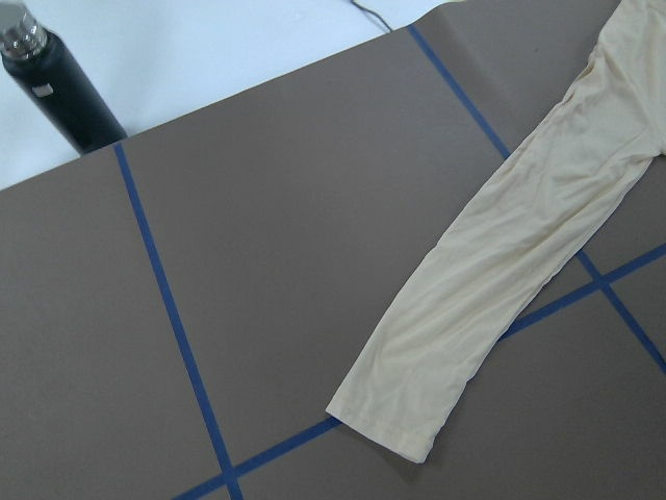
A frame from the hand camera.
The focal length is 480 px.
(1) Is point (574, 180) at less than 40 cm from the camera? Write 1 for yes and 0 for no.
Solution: 0
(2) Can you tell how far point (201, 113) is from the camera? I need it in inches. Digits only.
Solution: 23.7
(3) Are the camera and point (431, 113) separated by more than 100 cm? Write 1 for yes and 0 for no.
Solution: 0
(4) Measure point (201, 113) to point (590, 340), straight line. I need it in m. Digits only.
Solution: 0.503
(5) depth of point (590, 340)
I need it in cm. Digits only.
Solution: 46.3
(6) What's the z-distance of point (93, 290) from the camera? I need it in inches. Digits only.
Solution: 20.2
